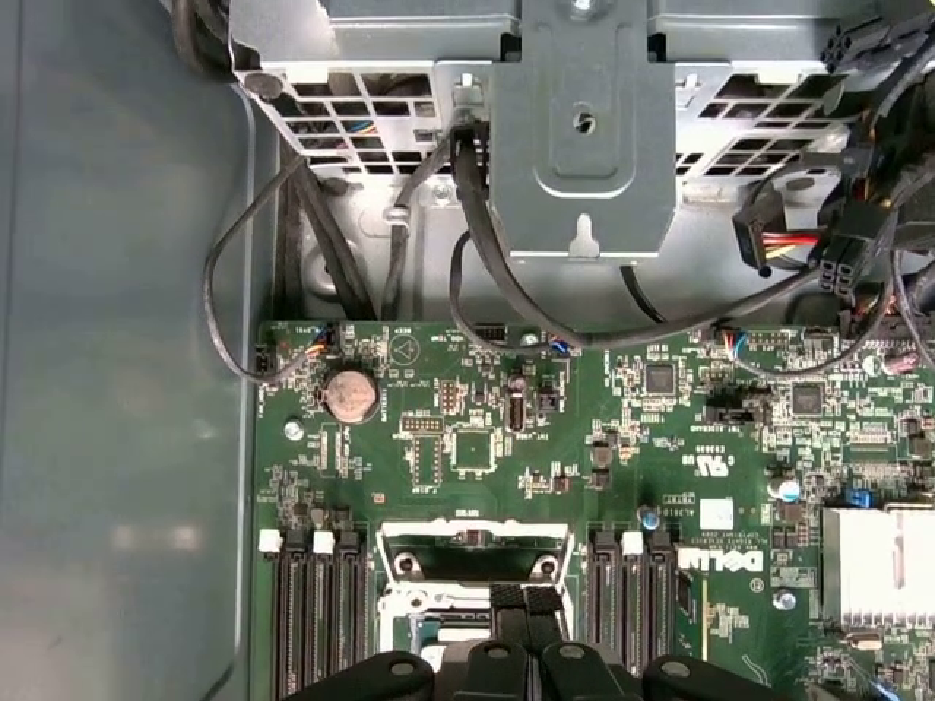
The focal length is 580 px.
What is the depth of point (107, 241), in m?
0.145
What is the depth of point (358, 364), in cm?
23.4
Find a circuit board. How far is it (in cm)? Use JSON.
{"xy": [595, 444], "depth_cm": 22.8}
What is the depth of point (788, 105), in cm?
17.7
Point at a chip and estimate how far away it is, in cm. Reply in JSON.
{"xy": [661, 373], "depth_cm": 22.9}
